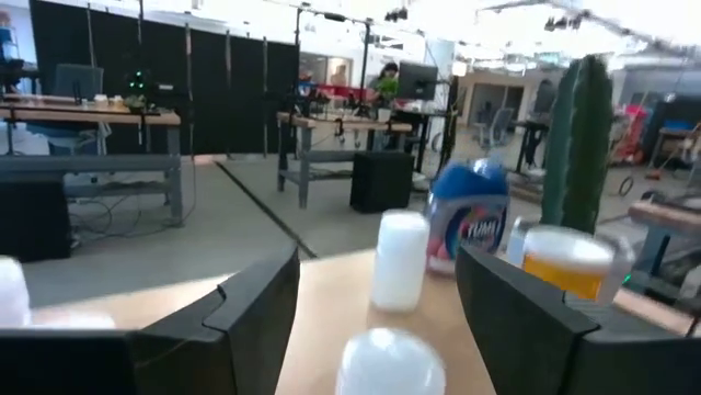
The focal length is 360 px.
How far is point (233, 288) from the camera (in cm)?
7.5
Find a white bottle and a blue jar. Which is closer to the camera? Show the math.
White bottle: at (399, 258), depth ≈ 22.6 cm
Blue jar: at (469, 224), depth ≈ 27.4 cm
Compare the depths: 22.6 < 27.4
Closer: white bottle
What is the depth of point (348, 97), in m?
4.198
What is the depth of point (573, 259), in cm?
19.3
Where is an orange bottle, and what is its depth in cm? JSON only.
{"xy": [564, 263], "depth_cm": 19.3}
